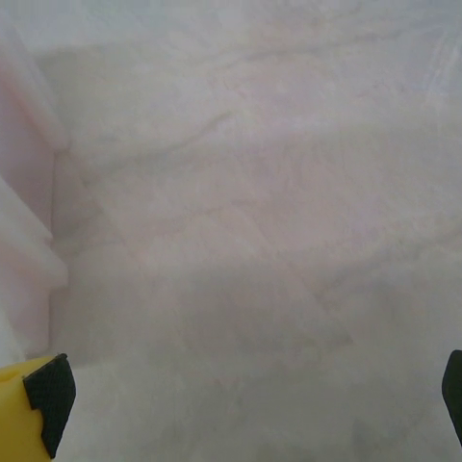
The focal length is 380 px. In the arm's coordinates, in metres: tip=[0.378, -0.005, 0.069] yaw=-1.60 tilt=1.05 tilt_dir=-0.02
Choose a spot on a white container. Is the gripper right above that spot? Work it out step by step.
White container: at (8, 134)
Going straight down, the gripper lands at: (261, 413)
Error right in the image ≈ -0.108 m
Error up in the image ≈ 0.105 m
Image right, in the arm's axes = (cos(yaw), sin(yaw)) = (cos(-1.60), sin(-1.60)) = (-0.029, -1.000)
Image up, in the arm's axes = (-sin(yaw), cos(yaw)) = (1.000, -0.029)
Move = error right · image right + error up · image up = -0.108 · (-0.029, -1.000) + 0.105 · (1.000, -0.029) = (0.108, 0.105) m
Target = tip + move = (0.378, -0.005) + (0.108, 0.105) = (0.486, 0.100) m
Distance to move = √(0.108² + 0.105²) = 0.151 m
Lined up (within 0.02 m)? 0.151 ≥ 0.02, so no
